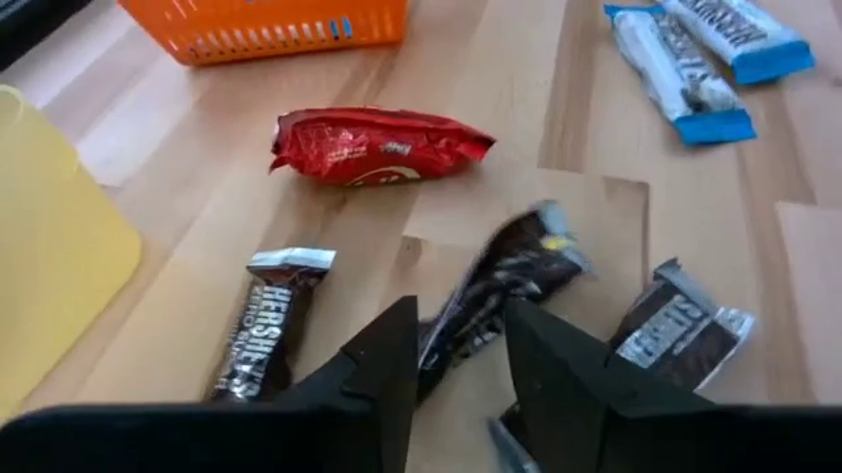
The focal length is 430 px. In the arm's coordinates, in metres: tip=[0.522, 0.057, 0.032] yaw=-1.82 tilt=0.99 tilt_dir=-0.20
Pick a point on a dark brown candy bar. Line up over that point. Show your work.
Dark brown candy bar: at (507, 281)
Where the gripper would land: (465, 350)
Gap right in the image ≈ 0.014 m
Gap up in the image ≈ 0.019 m
Image right, in the arm's axes = (cos(yaw), sin(yaw)) = (cos(-1.82), sin(-1.82)) = (-0.247, -0.969)
Image up, in the arm's axes = (-sin(yaw), cos(yaw)) = (0.969, -0.247)
Move = gap right · image right + gap up · image up = 0.014 · (-0.247, -0.969) + 0.019 · (0.969, -0.247) = (0.015, -0.018) m
New position = tip + move = (0.522, 0.057) + (0.015, -0.018) = (0.537, 0.039) m
Distance to move = √(0.015² + (-0.018)²) = 0.023 m
Lined up before the move (within 0.02 m)? 0.023 ≥ 0.02, so no
